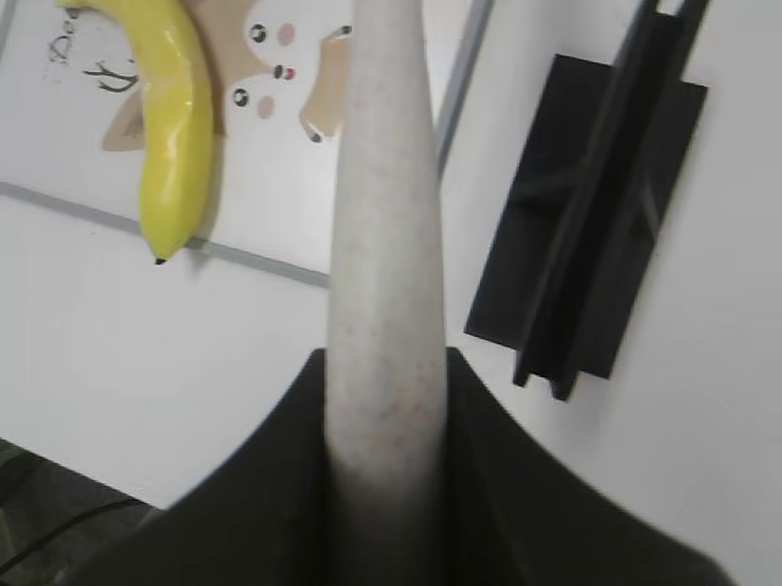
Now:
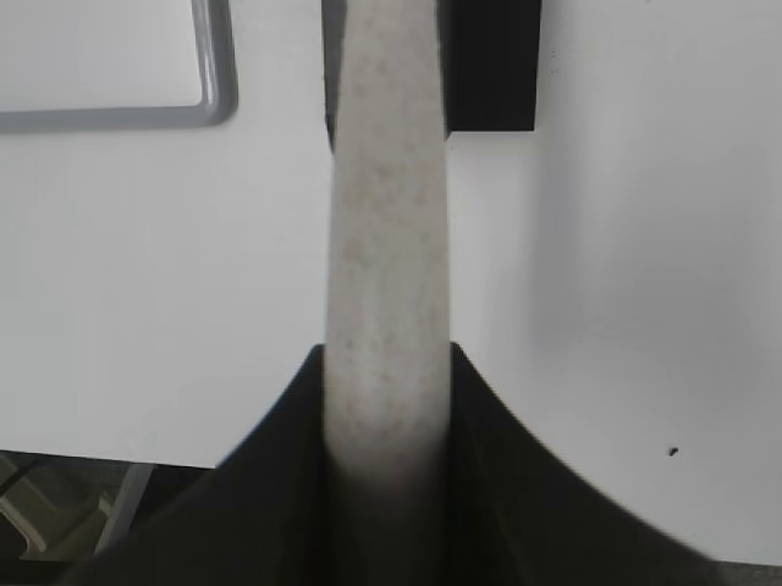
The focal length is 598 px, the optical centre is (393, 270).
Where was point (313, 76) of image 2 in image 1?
[465, 295]
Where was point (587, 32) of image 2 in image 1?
[659, 326]
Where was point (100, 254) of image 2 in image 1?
[270, 365]
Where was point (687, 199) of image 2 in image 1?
[708, 461]
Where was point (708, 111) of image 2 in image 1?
[733, 404]
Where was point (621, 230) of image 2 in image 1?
[656, 469]
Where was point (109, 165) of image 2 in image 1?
[303, 308]
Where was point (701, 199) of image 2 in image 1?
[719, 465]
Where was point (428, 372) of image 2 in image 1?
moved
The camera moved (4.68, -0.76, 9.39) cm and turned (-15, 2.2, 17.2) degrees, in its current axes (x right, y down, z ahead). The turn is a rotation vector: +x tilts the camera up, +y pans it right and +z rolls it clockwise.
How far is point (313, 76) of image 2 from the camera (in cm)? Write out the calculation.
Same point in image 1: (465, 295)
Lens distortion: small
Corrected for the turn = (465, 295) rotated by (15, -2.2, -17.2) degrees = (424, 119)
Disparity in x = 424 - 313 = 111 px
Pixels from centre = 424 - 393 = 31 px
Depth = (focal length * move right - pixels from centre * move ahead) / disparity = (598 * 4.68 - 31 * 9.39) / 111 = (2798.64 - 291.09) / 111 = 2507.55 / 111 = 22.6 cm
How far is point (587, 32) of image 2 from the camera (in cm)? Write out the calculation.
Same point in image 1: (659, 326)
Lens distortion: small
Corrected for the turn = (659, 326) rotated by (15, -2.2, -17.2) degrees = (620, 92)
Disparity in y = 92 - 32 = 60 px
Pixels from centre = 92 - 270 = -178 px
Depth = (focal length * move down - pixels from centre * move ahead) / disparity = (598 * (-0.76) - (-178) * 9.39) / 60 = (-454.48 - (-1671.42)) / 60 = 1216.94 / 60 = 20.3 cm
